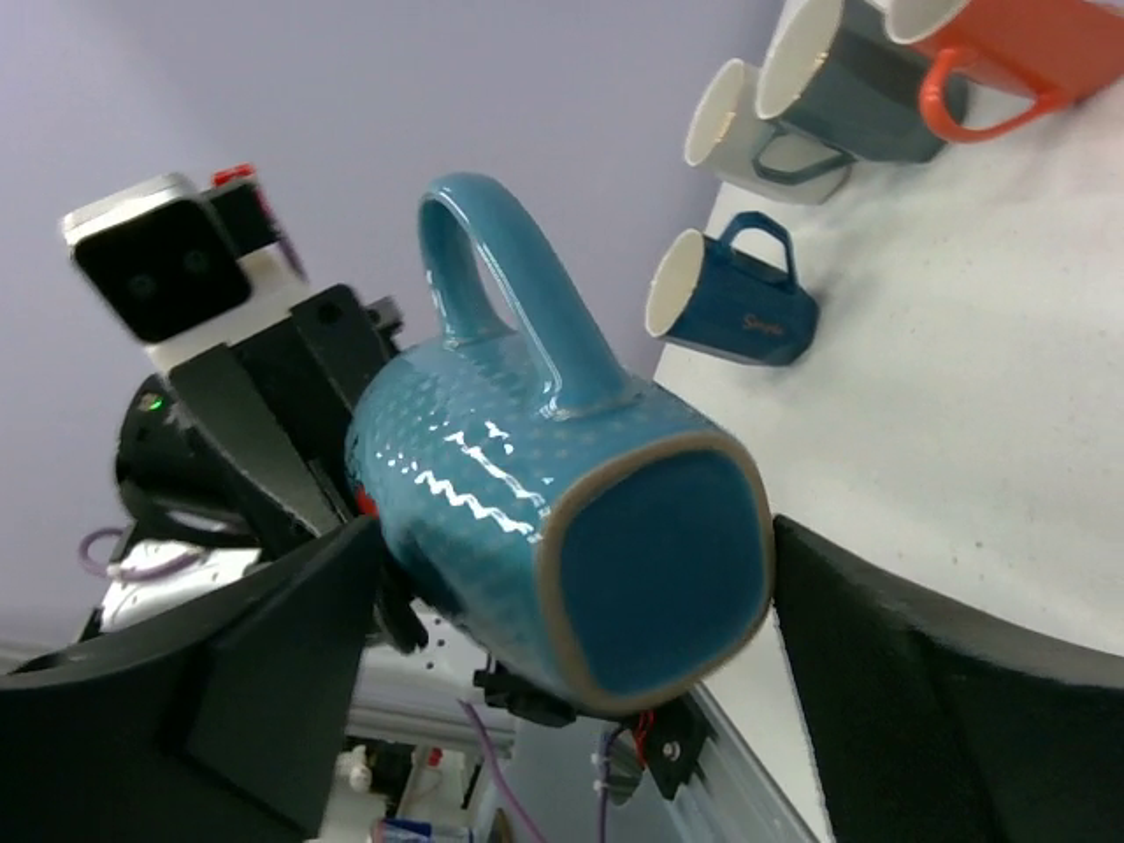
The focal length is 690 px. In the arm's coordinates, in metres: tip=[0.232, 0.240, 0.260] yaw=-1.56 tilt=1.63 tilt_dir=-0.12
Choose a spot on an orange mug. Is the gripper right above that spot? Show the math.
Orange mug: pixel (1047, 51)
Going straight down, the gripper lands at: (569, 515)
Offset right in the image ~ 0.118 m
Offset up in the image ~ 0.259 m
Image right, in the arm's axes = (cos(yaw), sin(yaw)) = (cos(-1.56), sin(-1.56)) = (0.011, -1.000)
Image up, in the arm's axes = (-sin(yaw), cos(yaw)) = (1.000, 0.011)
Move = offset right * image right + offset up * image up = 0.118 * (0.011, -1.000) + 0.259 * (1.000, 0.011) = (0.260, -0.115) m
Target = tip + move = (0.232, 0.240) + (0.260, -0.115) = (0.492, 0.125) m
Length of the move = sqrt(0.260**2 + (-0.115)**2) = 0.284 m
Lined up (within 0.02 m)? 0.284 >= 0.02, so no
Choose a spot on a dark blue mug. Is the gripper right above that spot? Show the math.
Dark blue mug: pixel (720, 302)
Going straight down, the gripper lands at: (569, 515)
Offset right in the image ~ -0.089 m, after correcting for the viewing angle (in raw pixels, the point is right of the landing spot)
Offset up in the image ~ 0.318 m
Image right, in the arm's axes = (cos(yaw), sin(yaw)) = (cos(-1.56), sin(-1.56)) = (0.011, -1.000)
Image up, in the arm's axes = (-sin(yaw), cos(yaw)) = (1.000, 0.011)
Move = offset right * image right + offset up * image up = -0.089 * (0.011, -1.000) + 0.318 * (1.000, 0.011) = (0.317, 0.092) m
Target = tip + move = (0.232, 0.240) + (0.317, 0.092) = (0.549, 0.332) m
Length of the move = sqrt(0.317**2 + 0.092**2) = 0.330 m
Lined up (within 0.02 m)? 0.330 >= 0.02, so no
